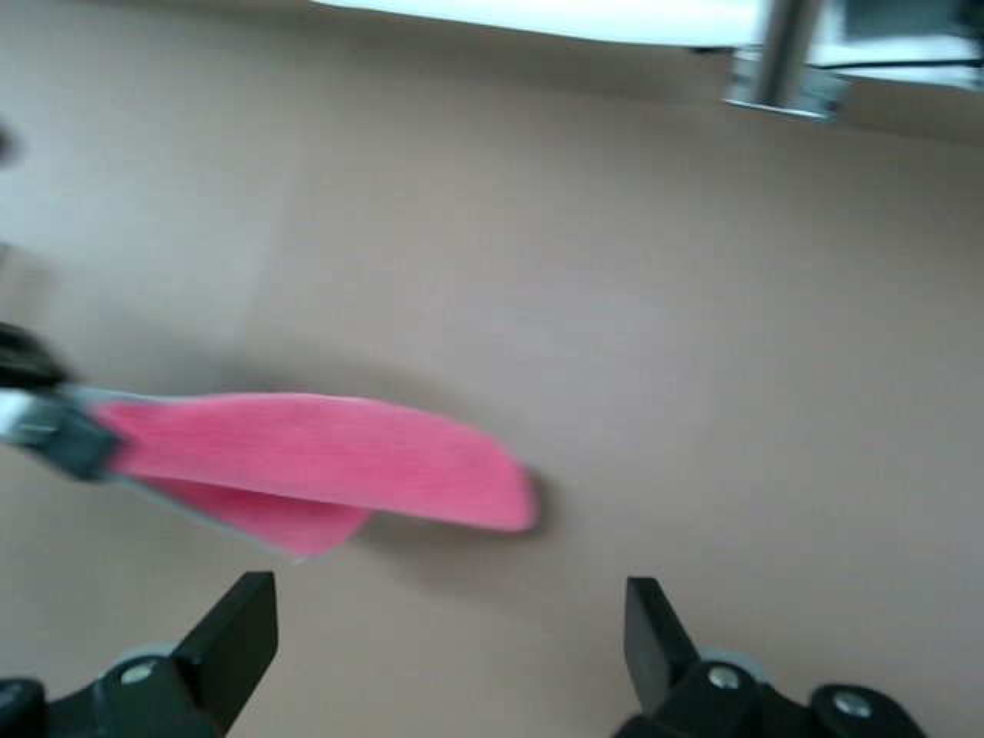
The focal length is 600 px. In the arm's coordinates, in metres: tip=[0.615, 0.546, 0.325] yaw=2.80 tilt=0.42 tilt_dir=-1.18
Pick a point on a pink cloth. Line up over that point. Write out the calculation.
Pink cloth: at (292, 469)
Going straight down, the gripper lands at: (599, 518)
Error right in the picture ≈ -0.173 m
Error up in the picture ≈ 0.040 m
Picture right, in the arm's axes = (cos(yaw), sin(yaw)) = (cos(2.80), sin(2.80)) = (-0.942, 0.335)
Picture up, in the arm's axes = (-sin(yaw), cos(yaw)) = (-0.335, -0.942)
Move = error right · picture right + error up · picture up = -0.173 · (-0.942, 0.335) + 0.040 · (-0.335, -0.942) = (0.150, -0.096) m
Target = tip + move = (0.615, 0.546) + (0.150, -0.096) = (0.765, 0.450) m
Length of the move = √(0.150² + (-0.096)²) = 0.178 m
Lined up before moving (within 0.02 m)? 0.178 ≥ 0.02, so no
